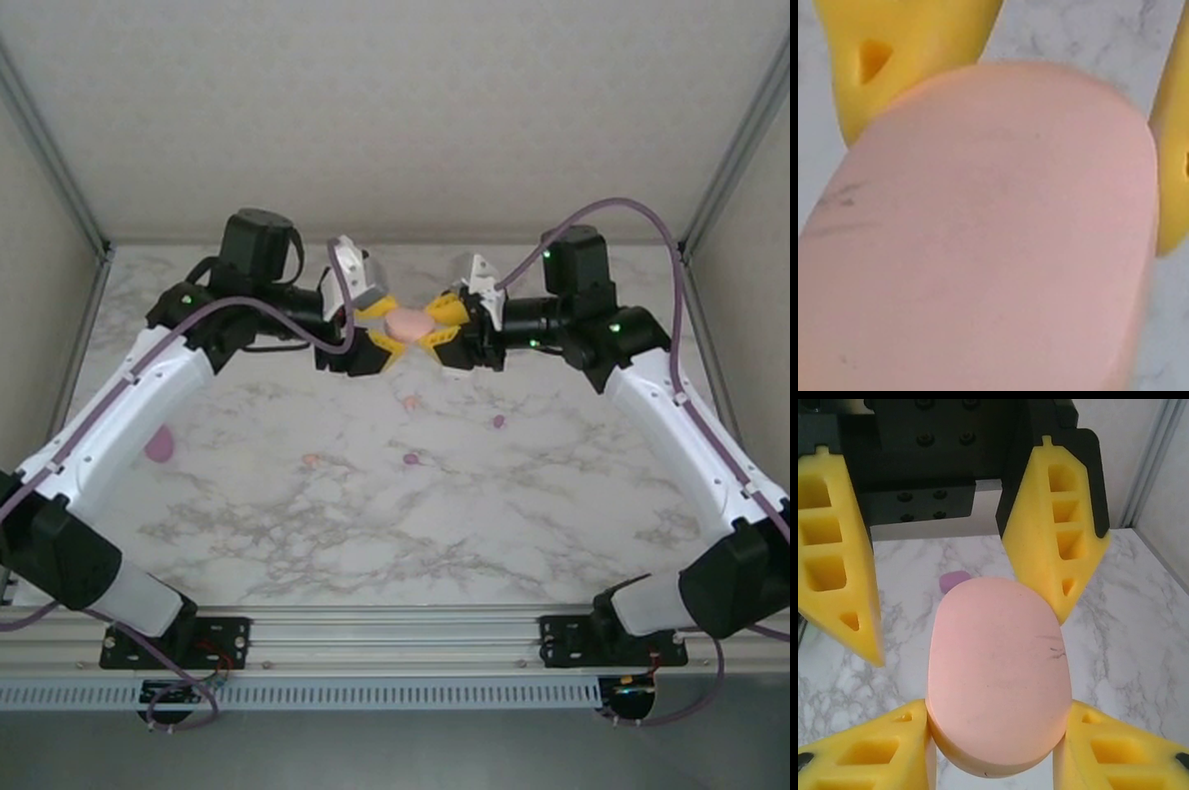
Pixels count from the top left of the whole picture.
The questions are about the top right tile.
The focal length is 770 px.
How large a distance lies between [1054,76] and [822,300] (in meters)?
0.041

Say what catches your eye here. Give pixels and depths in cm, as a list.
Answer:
- case (971, 281): 8.2 cm

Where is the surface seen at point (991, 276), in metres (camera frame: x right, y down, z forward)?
(0.000, 0.008, 0.082)

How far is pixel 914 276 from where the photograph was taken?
8.3 centimetres

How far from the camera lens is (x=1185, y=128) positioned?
9.8 cm

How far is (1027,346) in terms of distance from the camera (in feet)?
0.256

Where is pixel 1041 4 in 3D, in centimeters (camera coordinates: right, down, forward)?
(3.7, -14.7, 58.4)

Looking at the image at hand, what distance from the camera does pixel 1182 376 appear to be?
1.413 feet

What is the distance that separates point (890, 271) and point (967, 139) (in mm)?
19

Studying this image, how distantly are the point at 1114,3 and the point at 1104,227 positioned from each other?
20.86 inches

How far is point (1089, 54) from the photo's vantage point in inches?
21.96

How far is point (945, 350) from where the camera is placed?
3.09 inches

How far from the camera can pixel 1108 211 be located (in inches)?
3.42

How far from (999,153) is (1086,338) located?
0.025m

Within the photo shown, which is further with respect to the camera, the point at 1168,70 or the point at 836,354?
the point at 1168,70

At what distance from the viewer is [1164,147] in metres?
0.099
